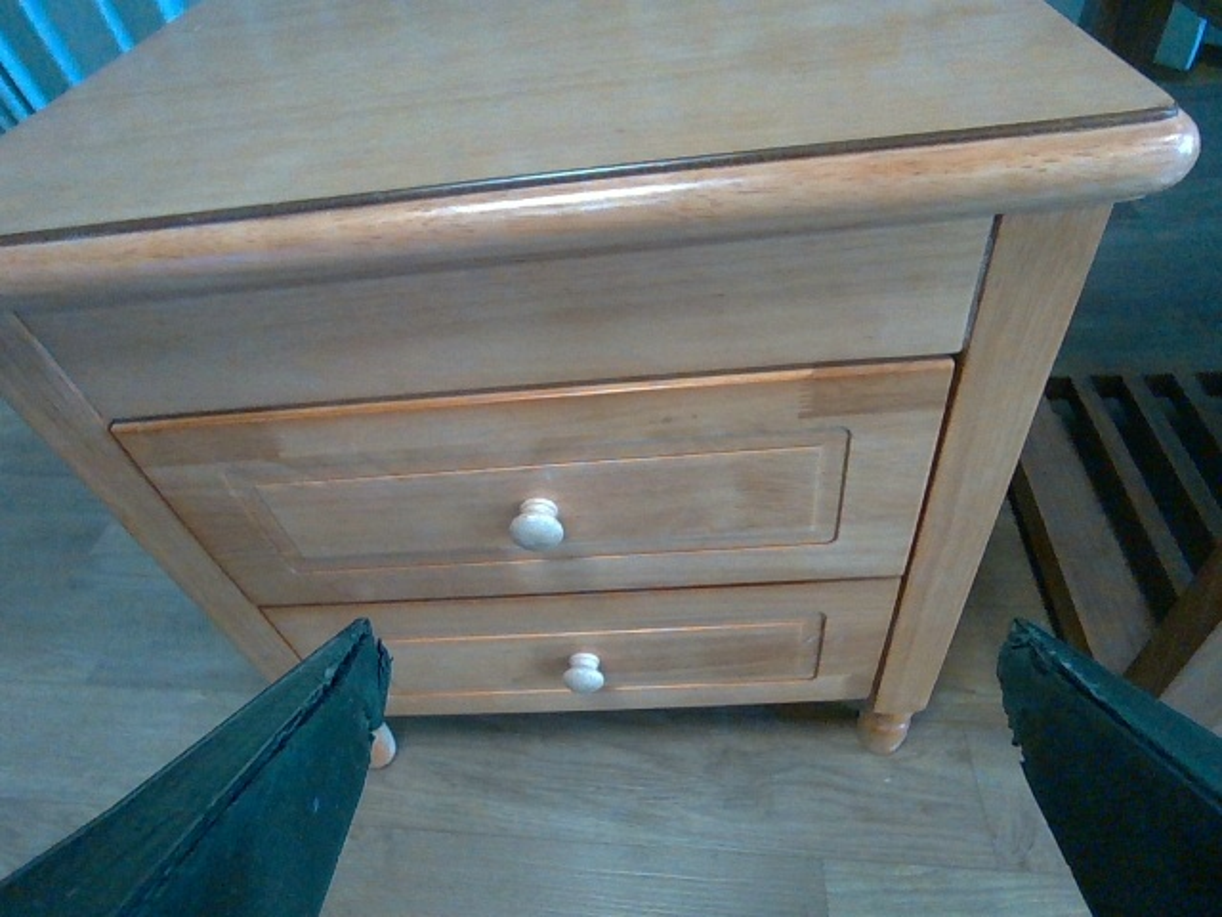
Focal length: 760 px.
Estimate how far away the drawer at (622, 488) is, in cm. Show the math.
Real size ≈ 37.7 cm
Endpoints: (185, 521), (929, 466)
Apparent size = √((929 − 185)² + (521 − 466)²) = 746 px
Depth = focal length × real size ÷ apparent size = 760 × 37.7 ÷ 746 = 38.4 cm
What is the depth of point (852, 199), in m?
0.244
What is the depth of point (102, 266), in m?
0.269
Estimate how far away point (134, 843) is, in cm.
6.2
